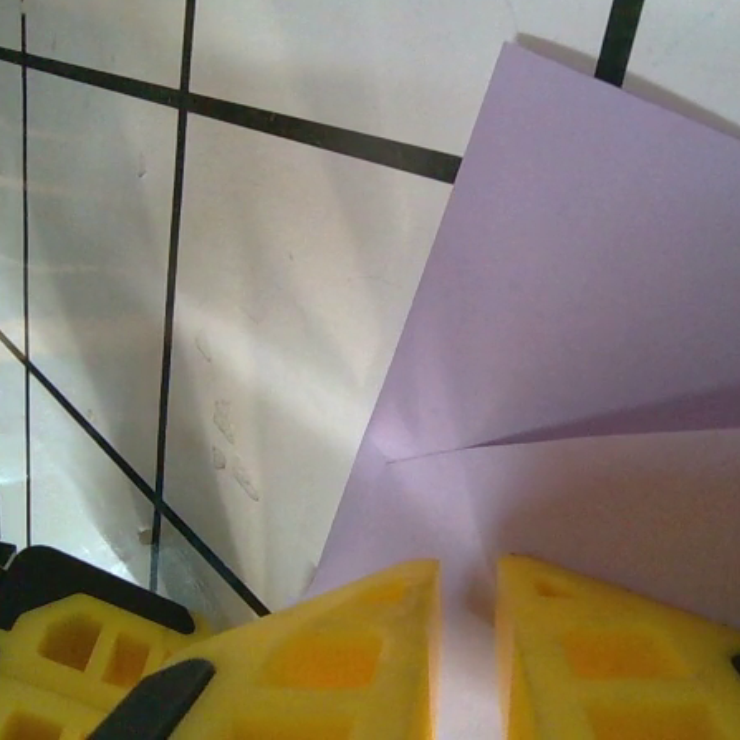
Input: How much should the hand move in the plane normal to the approach direction to point right at the paper @ (671,312)? I need it in centimetres.
Output: right by 2.3, up by 4.3
Input: From this vantage point, how far off is the paper @ (671,312)? I need it in centimetres. Number only.
Output: 7.4
